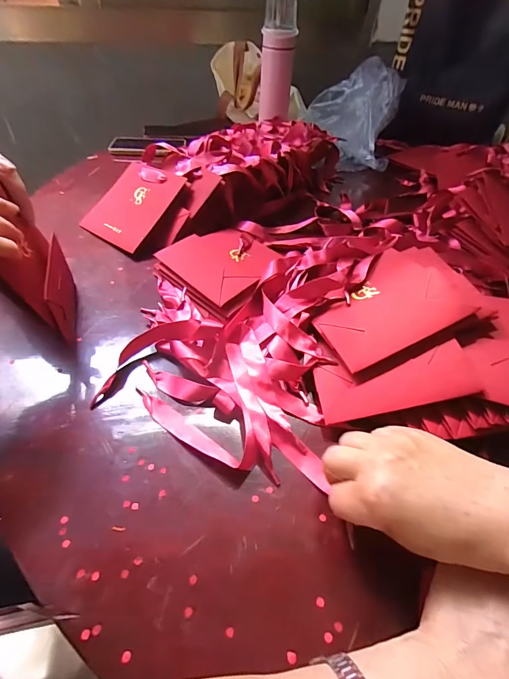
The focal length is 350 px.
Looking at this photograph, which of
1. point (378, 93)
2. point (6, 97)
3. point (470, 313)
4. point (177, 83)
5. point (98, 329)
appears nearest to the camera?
point (470, 313)

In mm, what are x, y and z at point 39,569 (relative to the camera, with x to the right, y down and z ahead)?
(-150, 160, 247)

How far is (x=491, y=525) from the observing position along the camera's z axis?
7.58 inches

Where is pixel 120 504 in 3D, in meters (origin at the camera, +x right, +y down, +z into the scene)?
(-0.106, 0.130, 0.281)

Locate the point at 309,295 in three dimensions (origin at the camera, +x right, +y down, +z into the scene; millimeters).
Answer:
(63, -51, 409)

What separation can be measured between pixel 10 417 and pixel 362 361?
33.0 centimetres

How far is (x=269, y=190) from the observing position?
1.919 feet

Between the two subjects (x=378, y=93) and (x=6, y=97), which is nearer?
(x=378, y=93)

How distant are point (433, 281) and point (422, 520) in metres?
0.247

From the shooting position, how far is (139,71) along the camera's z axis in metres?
1.105

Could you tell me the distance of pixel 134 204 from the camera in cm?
55.6

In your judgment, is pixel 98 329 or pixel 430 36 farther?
pixel 430 36

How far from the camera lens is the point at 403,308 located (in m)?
0.359

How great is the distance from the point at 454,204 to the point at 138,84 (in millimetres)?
1039

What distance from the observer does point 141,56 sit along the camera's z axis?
1094 mm

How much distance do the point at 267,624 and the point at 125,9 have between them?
4.732 feet

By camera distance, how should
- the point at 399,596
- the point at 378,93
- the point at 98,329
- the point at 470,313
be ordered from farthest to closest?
the point at 378,93
the point at 98,329
the point at 470,313
the point at 399,596

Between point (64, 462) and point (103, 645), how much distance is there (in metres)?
0.139

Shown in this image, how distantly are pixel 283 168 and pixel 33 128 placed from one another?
87.9cm

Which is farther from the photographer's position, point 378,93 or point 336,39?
point 336,39

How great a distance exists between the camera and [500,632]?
19.0 centimetres

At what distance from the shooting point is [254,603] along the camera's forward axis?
0.795 feet

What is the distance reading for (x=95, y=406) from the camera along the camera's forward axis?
1.130ft
